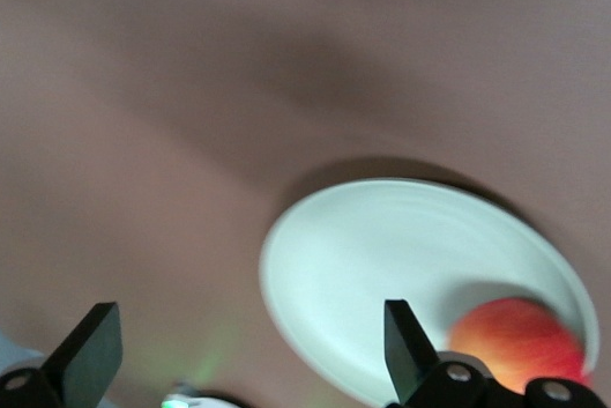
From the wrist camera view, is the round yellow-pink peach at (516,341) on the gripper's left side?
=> No
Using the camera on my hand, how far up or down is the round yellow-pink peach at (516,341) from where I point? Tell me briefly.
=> Should be 6.2 centimetres down.
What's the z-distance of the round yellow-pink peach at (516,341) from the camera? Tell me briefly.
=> The depth is 25.3 centimetres.
